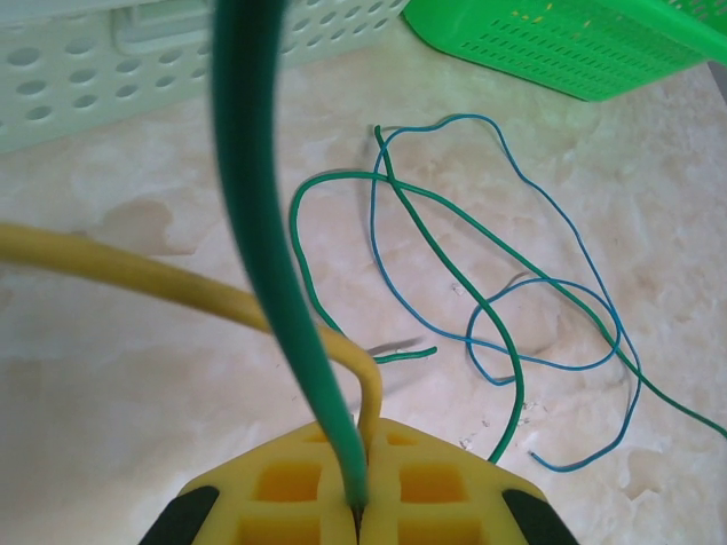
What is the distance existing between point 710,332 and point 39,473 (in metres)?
0.423

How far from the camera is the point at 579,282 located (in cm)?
28.9

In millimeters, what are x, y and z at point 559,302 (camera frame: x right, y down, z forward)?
(119, 18, 274)

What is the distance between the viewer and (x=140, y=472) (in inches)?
6.01

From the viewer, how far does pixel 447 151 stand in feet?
0.864

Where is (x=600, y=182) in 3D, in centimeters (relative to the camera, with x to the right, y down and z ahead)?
(17.3, -6.5, 32.9)

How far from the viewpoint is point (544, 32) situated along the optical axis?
0.248 metres

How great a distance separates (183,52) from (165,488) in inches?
6.04

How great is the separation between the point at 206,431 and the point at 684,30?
28.9cm

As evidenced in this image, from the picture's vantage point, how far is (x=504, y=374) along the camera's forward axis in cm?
23.9

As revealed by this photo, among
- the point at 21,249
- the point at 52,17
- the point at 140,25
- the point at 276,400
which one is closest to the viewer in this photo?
the point at 21,249

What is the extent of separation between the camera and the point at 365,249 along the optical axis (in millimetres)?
220

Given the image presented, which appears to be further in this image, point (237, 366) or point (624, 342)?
point (624, 342)

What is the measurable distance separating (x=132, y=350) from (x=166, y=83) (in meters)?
0.102

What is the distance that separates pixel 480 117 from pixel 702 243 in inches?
9.45

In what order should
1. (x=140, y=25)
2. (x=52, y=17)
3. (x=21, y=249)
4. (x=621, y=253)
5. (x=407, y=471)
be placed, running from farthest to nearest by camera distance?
(x=621, y=253)
(x=140, y=25)
(x=52, y=17)
(x=407, y=471)
(x=21, y=249)

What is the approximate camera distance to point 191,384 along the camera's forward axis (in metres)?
0.168

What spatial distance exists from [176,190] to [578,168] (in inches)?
10.63

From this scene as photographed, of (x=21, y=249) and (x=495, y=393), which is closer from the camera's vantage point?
(x=21, y=249)

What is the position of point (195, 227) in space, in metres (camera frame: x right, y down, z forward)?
(-0.069, -0.019, 0.184)

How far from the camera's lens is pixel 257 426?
0.175 meters

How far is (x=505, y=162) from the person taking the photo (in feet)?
0.935
